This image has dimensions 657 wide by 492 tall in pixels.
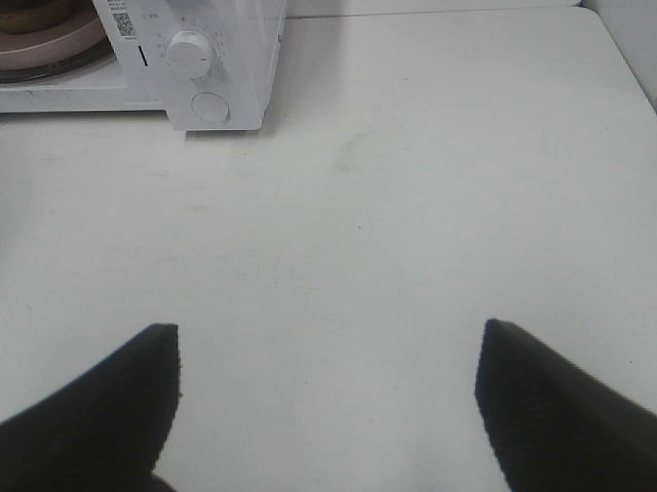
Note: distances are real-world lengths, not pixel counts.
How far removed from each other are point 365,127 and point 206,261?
22.3cm

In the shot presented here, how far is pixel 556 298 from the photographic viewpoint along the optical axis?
0.404 meters

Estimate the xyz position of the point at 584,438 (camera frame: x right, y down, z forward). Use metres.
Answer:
(0.038, 0.032, 0.078)

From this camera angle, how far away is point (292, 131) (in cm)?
54.8

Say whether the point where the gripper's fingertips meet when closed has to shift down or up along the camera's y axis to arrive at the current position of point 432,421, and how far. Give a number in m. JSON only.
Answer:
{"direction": "down", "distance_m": 0.102}

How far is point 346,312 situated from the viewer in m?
0.406

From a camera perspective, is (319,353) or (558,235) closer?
(319,353)

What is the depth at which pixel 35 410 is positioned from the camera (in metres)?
0.080

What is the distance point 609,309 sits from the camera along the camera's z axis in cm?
39.6

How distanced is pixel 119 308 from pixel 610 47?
0.608 metres

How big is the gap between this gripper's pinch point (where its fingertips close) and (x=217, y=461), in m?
0.265

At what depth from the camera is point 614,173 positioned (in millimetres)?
485

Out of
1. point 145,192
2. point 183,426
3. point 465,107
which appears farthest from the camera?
point 465,107

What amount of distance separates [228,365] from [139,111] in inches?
13.30

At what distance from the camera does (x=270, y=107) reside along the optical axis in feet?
1.896

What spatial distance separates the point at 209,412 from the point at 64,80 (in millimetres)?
386

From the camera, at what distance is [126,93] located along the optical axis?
502 millimetres

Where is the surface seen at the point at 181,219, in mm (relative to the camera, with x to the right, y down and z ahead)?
(-138, -6, 479)

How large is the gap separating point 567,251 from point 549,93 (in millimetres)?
217

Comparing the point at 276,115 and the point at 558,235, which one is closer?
the point at 558,235

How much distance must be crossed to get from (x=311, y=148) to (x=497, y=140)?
0.189 m

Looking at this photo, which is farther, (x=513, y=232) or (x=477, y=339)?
(x=513, y=232)

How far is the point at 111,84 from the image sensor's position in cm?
51.3

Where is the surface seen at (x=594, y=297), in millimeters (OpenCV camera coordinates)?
(208, 56, 403)

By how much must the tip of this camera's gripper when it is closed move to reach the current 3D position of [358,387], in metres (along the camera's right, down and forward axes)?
(0.021, 0.085, 0.247)

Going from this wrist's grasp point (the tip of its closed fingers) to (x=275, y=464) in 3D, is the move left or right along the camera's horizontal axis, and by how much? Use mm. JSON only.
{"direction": "left", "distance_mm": 35}

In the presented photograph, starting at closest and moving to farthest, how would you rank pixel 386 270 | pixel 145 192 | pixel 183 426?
pixel 183 426, pixel 386 270, pixel 145 192
